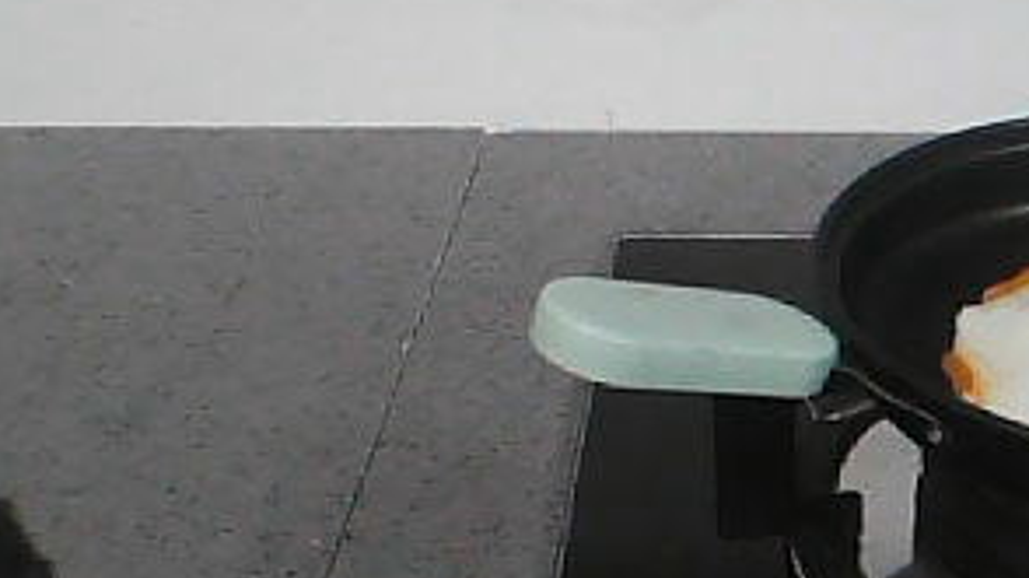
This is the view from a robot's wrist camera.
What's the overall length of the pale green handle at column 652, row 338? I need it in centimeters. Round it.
6 centimeters.
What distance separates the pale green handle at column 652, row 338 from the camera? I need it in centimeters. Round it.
32 centimeters.
